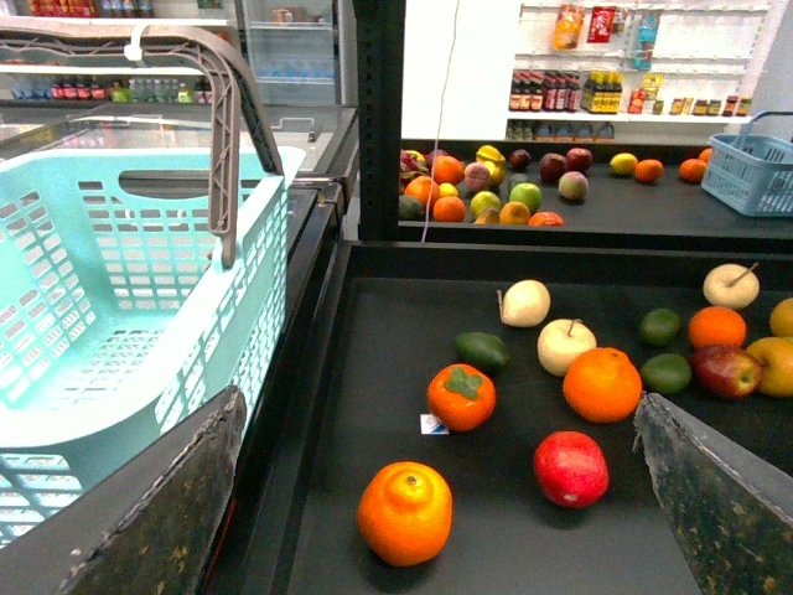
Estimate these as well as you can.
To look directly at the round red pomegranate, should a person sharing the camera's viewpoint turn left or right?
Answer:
right
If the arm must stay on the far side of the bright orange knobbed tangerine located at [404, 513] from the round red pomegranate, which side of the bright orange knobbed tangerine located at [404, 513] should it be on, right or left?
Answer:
left
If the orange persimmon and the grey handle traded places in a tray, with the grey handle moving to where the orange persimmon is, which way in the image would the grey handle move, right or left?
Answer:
right
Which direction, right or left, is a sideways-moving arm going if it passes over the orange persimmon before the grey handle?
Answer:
left
